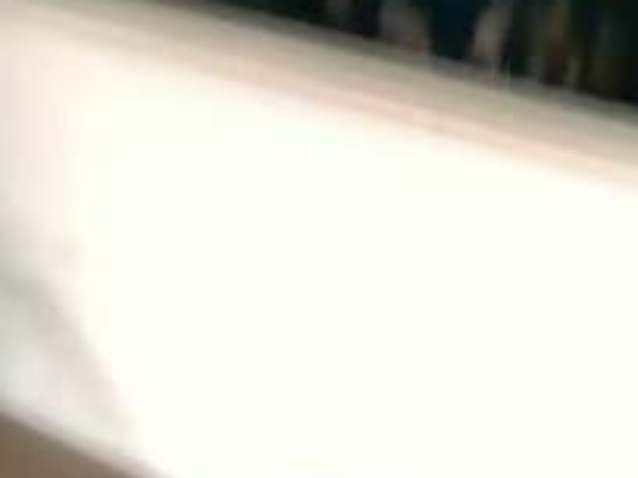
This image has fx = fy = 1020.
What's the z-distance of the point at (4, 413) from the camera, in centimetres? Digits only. 92.9
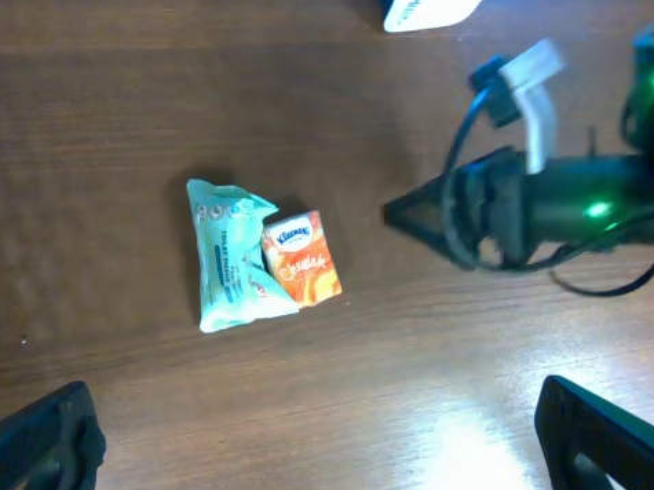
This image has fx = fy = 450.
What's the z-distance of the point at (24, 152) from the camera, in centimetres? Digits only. 35.4
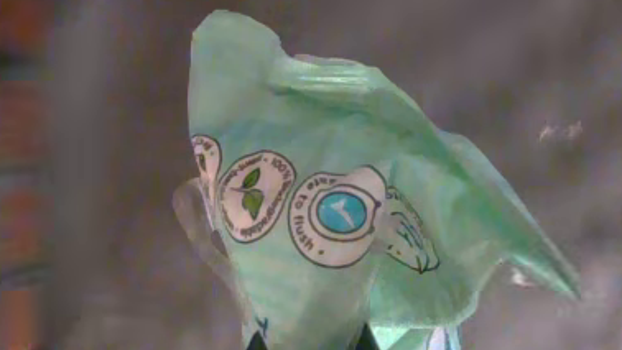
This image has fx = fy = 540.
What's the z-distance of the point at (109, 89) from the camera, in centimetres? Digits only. 20.2
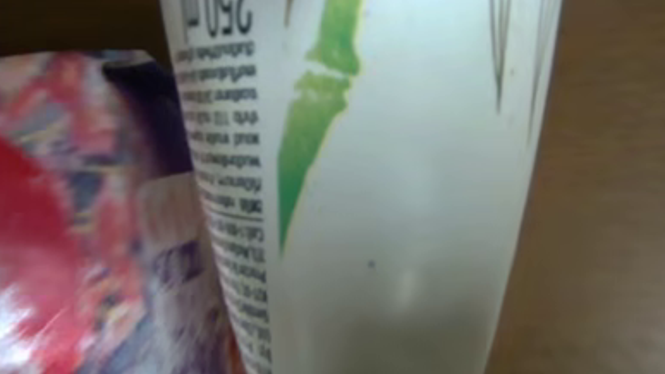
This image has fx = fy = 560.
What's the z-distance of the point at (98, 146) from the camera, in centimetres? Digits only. 12.3
